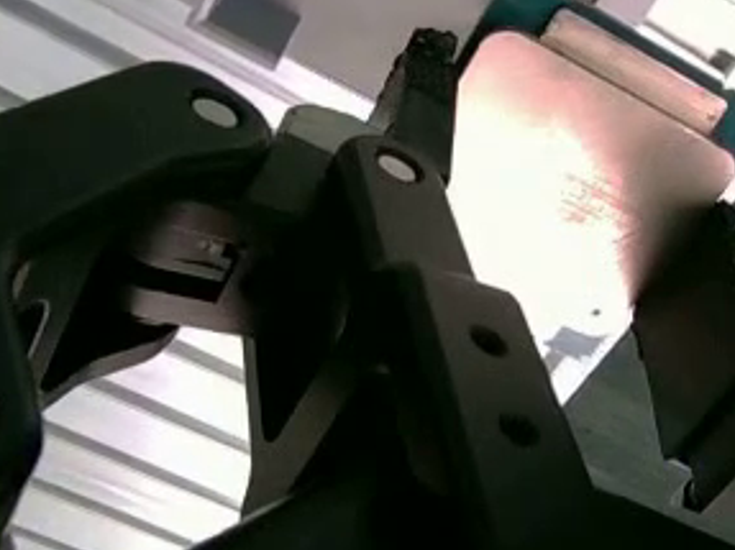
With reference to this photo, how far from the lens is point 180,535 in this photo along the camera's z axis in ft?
1.796

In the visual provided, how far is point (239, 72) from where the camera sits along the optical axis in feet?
1.313

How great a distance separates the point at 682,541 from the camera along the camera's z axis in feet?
0.279

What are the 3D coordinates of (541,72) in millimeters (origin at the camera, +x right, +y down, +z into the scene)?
(23, -27, 134)

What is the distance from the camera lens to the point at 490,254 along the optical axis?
150 mm

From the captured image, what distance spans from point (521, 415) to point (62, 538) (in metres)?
0.528

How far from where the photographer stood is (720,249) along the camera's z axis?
0.455 ft

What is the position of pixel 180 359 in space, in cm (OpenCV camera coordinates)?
(-8.4, 3.9, 48.3)

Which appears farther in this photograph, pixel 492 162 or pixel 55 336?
pixel 492 162

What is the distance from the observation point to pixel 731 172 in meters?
0.140

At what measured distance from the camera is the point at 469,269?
97mm

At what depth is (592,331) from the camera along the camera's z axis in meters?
0.158

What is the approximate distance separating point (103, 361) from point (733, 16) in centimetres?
31.7

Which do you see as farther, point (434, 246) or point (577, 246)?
point (577, 246)

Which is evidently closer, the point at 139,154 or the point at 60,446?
the point at 139,154

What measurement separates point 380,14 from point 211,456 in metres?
0.247

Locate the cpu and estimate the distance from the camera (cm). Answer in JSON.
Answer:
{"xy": [582, 177], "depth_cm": 14.2}

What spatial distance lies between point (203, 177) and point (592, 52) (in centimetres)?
6.1
